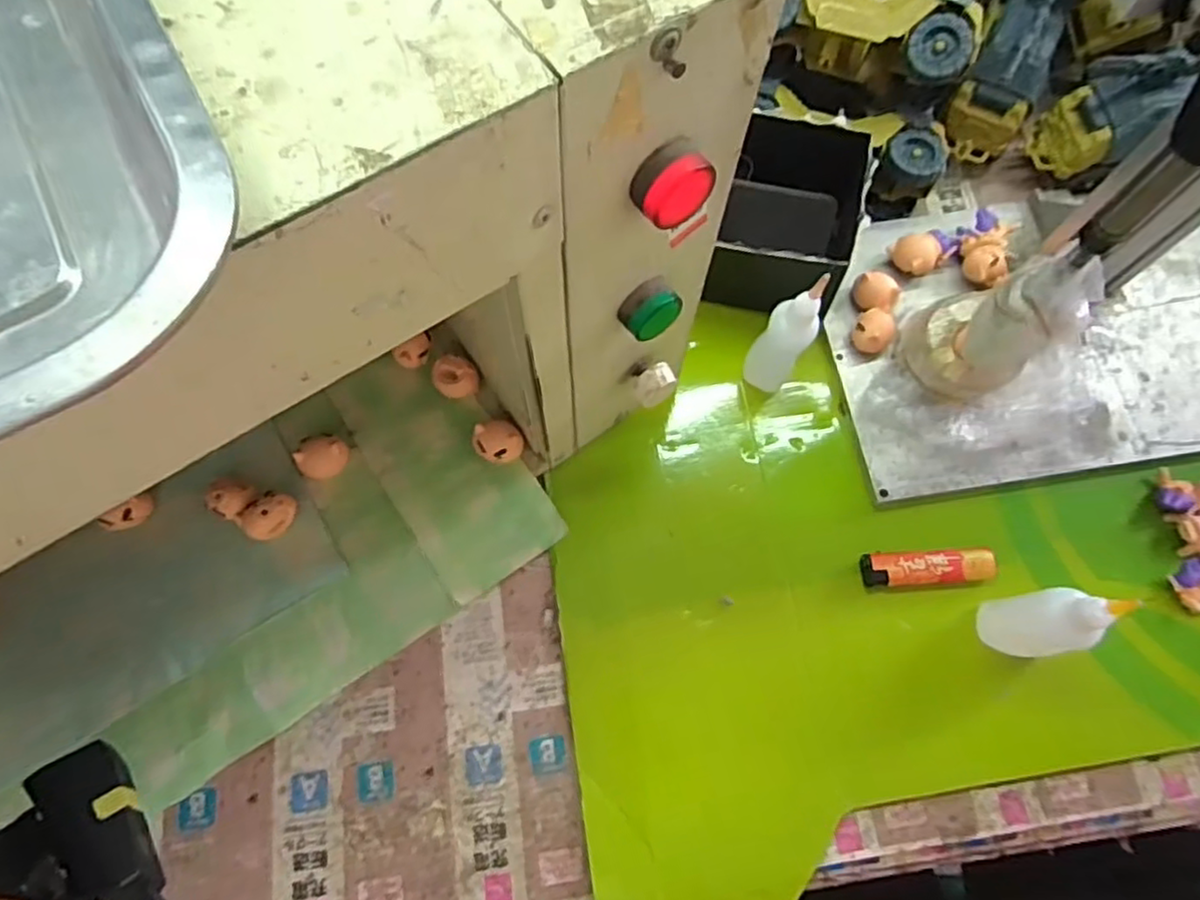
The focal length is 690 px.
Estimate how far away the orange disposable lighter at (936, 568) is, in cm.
41.6
